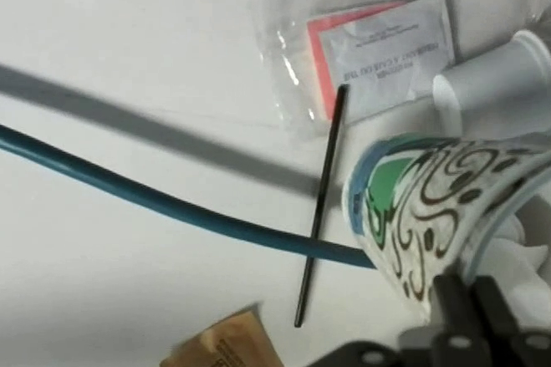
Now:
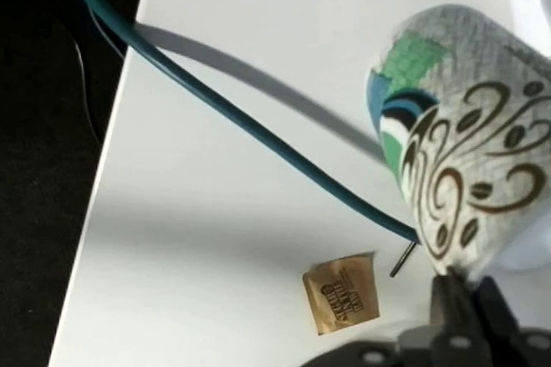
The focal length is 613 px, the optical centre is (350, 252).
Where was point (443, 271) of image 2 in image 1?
moved
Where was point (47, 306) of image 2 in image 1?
out of view
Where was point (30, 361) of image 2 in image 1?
out of view
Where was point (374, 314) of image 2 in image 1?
out of view
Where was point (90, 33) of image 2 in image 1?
out of view
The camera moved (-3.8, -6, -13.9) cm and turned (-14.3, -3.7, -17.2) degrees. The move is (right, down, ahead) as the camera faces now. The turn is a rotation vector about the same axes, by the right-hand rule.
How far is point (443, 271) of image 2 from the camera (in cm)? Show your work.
Same point in image 1: it moved, so can't triangulate
Depth ≈ 17.3 cm
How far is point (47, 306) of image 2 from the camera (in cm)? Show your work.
Same point in image 1: out of view, so can't triangulate
Depth ≈ 145.0 cm
